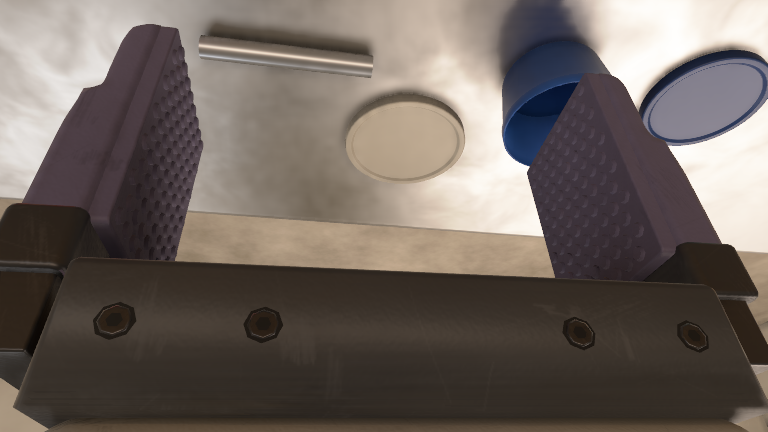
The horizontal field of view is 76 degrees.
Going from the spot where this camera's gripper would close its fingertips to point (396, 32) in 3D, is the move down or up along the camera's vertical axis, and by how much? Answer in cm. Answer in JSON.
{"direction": "up", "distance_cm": 10.1}

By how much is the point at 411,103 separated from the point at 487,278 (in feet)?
1.082

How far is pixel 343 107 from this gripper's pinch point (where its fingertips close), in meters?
0.281

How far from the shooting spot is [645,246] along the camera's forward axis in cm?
9.5

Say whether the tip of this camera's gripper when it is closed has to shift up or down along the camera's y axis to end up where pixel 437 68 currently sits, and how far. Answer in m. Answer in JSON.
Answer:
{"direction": "up", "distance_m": 0.084}

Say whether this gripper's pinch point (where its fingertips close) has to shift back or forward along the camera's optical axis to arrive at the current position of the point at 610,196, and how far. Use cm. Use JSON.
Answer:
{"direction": "back", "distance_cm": 2.2}

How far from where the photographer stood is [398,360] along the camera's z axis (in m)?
0.062

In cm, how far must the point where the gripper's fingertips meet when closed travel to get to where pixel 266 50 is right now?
24.3

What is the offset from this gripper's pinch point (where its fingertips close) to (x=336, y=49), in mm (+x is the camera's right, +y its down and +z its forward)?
(-34, -93, 227)

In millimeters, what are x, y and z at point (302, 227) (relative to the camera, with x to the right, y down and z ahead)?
(-319, 45, 1921)

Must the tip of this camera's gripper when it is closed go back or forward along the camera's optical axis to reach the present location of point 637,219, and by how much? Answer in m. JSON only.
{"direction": "back", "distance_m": 0.031}

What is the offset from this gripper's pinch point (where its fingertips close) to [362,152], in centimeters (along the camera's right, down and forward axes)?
(-1.9, -2.9, 30.7)

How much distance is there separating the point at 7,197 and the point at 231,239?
151.5 centimetres

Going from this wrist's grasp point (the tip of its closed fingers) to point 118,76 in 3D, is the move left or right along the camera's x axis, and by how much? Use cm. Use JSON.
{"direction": "left", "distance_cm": 5.0}

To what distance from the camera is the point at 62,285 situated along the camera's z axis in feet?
0.203

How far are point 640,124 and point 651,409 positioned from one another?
69 mm

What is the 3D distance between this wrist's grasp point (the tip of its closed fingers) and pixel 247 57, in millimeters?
247

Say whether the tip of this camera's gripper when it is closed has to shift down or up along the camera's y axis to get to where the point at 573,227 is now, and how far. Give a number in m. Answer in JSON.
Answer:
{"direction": "down", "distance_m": 0.030}

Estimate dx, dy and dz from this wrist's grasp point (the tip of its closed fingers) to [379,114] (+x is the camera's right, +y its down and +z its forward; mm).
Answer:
(-3, -55, 270)

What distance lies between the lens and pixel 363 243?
2.026 metres
